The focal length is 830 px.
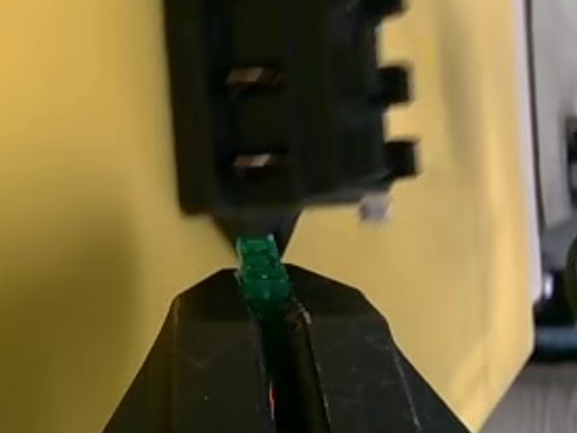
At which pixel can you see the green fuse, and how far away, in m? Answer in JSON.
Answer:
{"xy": [262, 281], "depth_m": 0.093}

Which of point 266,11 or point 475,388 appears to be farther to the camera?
point 475,388

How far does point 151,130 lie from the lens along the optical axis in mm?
141

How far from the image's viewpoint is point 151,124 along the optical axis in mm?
141

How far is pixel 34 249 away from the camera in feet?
0.358

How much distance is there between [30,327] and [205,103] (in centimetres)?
5.0

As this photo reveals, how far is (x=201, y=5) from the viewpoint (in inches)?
5.45

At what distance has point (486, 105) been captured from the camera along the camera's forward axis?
422mm

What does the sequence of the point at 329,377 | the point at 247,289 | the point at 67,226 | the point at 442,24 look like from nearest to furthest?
the point at 329,377, the point at 247,289, the point at 67,226, the point at 442,24

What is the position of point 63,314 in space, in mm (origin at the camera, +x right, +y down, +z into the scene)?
(-32, 14, 114)

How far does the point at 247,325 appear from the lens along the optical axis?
78 millimetres

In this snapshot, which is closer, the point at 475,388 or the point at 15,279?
the point at 15,279

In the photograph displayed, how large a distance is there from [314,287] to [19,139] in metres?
0.047

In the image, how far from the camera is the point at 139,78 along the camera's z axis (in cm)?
13.9

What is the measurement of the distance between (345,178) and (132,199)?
3.6 centimetres

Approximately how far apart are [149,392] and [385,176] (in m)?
0.088

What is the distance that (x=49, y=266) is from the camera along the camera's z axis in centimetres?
11.2

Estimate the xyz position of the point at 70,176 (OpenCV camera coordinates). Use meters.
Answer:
(-0.032, -0.006, 0.119)
